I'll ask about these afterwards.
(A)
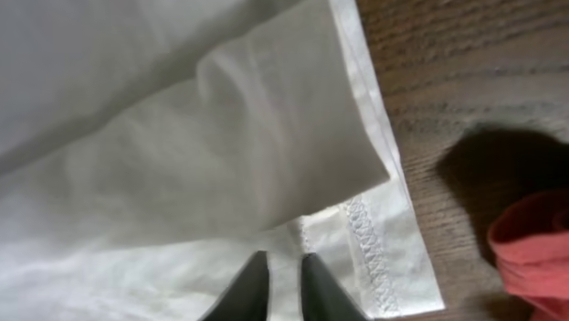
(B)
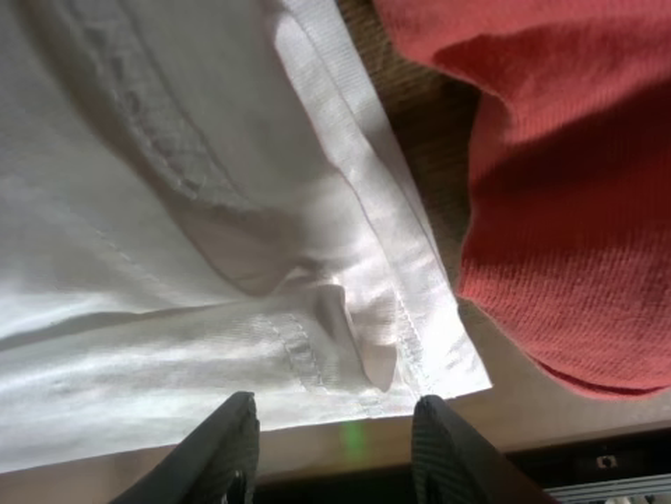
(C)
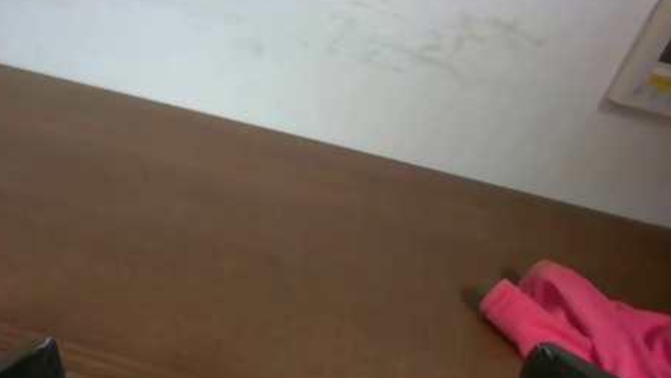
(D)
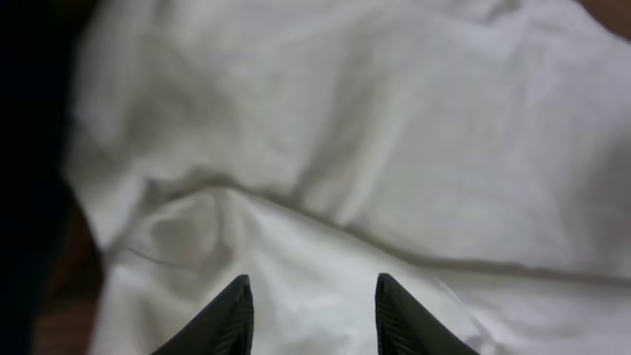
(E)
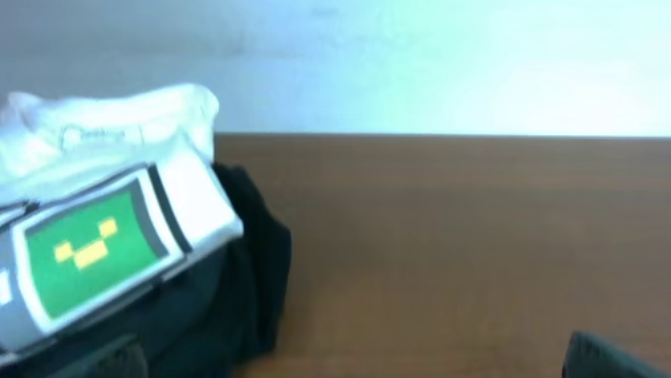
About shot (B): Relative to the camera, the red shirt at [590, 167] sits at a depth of 7cm.
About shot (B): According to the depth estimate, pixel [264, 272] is 10cm from the camera.
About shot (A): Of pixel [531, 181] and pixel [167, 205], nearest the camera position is pixel [531, 181].
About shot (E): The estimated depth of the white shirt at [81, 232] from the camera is 24cm.
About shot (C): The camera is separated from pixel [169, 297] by 33cm.
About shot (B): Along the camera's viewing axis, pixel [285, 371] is 13cm out.
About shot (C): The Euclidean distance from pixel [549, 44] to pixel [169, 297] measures 48cm.
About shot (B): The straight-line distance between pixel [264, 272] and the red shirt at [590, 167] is 7cm.
